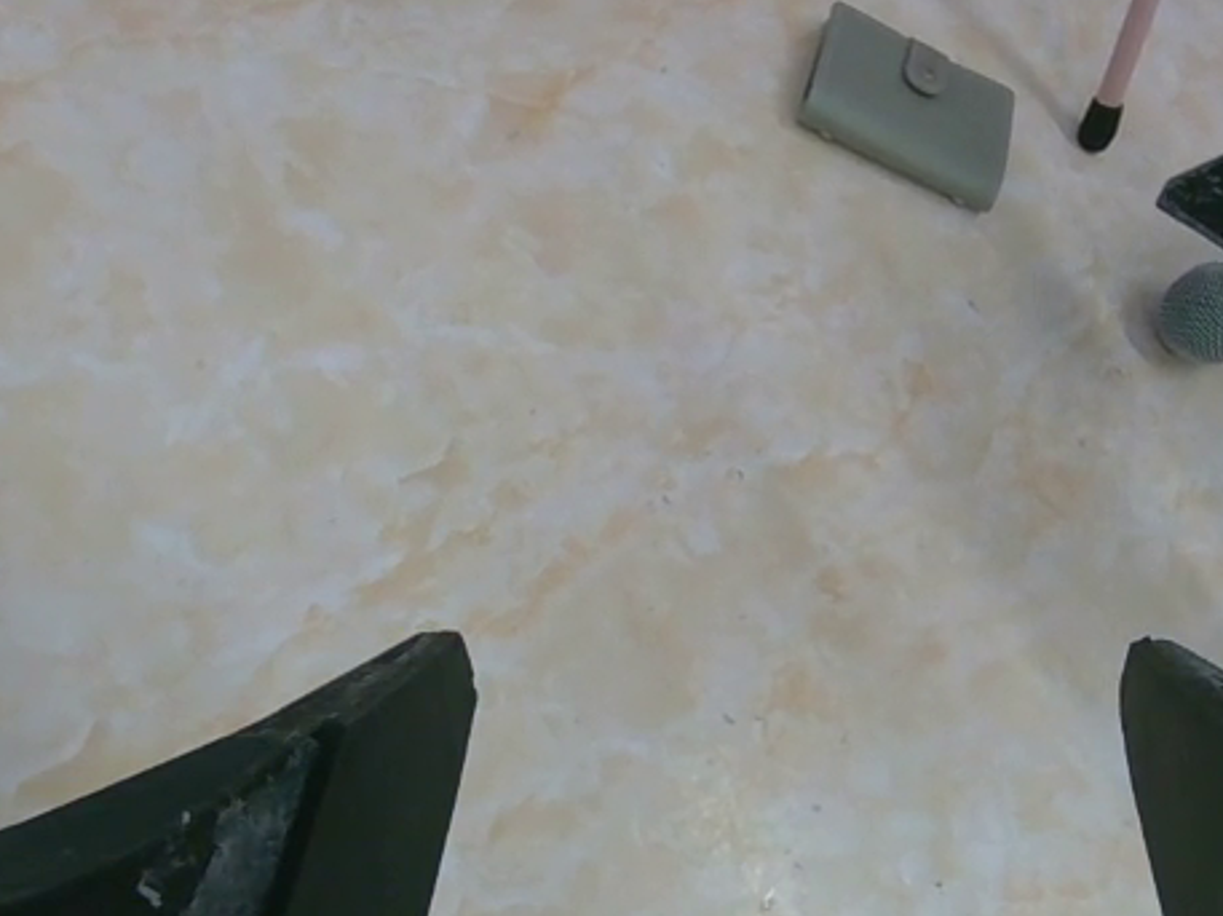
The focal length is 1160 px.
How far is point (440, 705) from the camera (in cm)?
13.6
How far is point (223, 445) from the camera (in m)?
0.395
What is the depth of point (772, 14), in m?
0.575
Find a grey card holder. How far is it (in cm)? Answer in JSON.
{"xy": [897, 103], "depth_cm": 55.4}
